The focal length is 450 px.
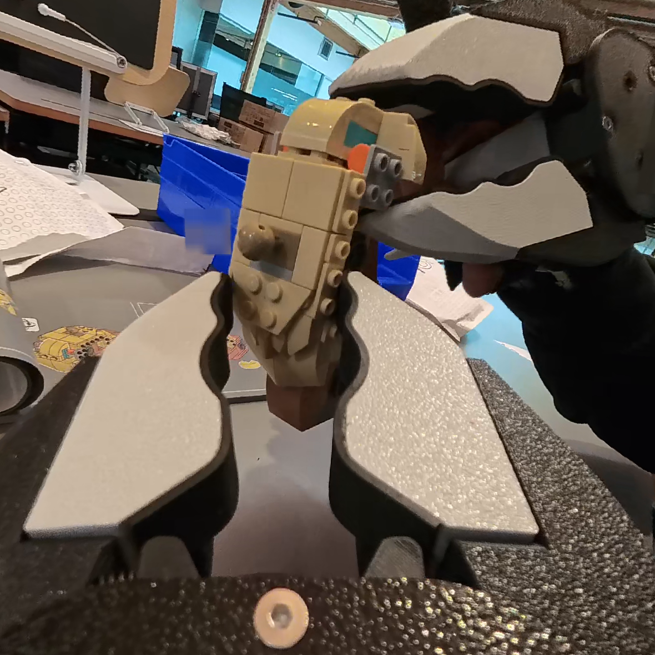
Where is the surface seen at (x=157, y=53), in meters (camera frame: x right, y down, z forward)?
(-0.225, -0.361, 0.557)

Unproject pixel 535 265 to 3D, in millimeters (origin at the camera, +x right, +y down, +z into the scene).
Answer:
(77, -24, 176)

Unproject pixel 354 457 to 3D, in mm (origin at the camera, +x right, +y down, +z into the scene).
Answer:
(4, 21, 73)

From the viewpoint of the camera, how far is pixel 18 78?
5.994ft

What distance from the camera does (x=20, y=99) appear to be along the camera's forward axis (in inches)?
54.91

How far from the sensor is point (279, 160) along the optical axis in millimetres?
118

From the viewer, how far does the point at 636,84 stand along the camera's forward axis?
18.0 centimetres

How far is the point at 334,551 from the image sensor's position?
8.52 inches

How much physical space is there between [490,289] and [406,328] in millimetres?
112

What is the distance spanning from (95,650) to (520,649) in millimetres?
44

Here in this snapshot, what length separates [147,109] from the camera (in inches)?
75.34

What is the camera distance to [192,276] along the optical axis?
44.0cm

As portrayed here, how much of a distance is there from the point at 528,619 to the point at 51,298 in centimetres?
32.8

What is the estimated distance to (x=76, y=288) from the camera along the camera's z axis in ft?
1.07

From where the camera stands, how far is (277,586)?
53 mm
